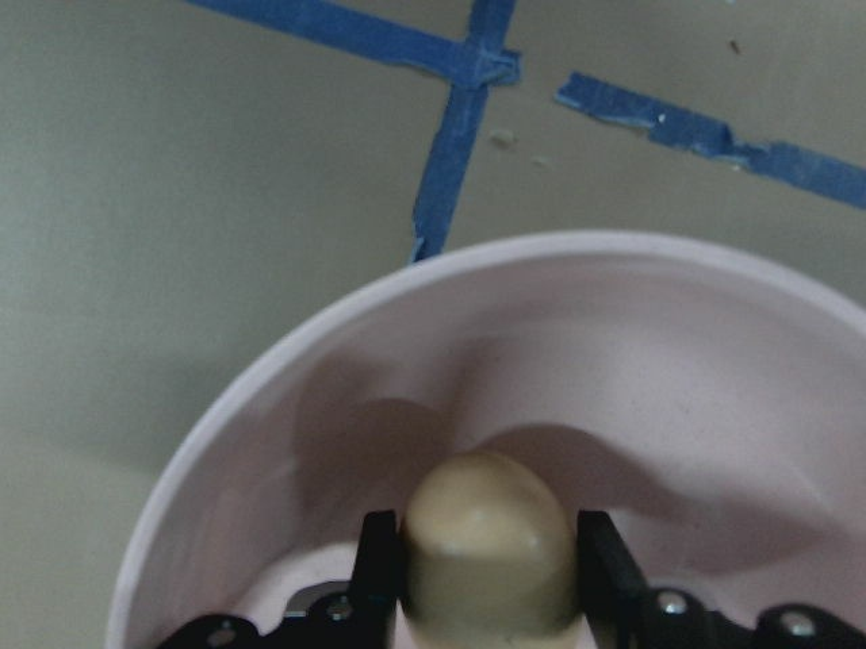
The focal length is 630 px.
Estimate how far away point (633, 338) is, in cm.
14.8
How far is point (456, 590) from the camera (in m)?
0.129
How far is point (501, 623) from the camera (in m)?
0.128
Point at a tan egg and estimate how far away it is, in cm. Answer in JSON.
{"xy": [487, 540], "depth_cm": 13.0}
